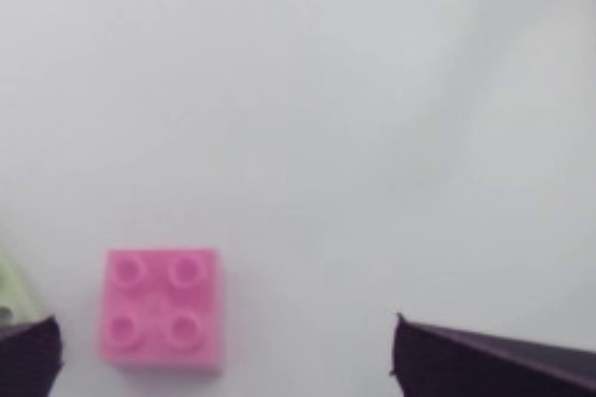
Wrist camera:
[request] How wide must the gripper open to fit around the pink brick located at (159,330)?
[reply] 3.2 cm
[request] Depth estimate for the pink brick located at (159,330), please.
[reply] 13.7 cm
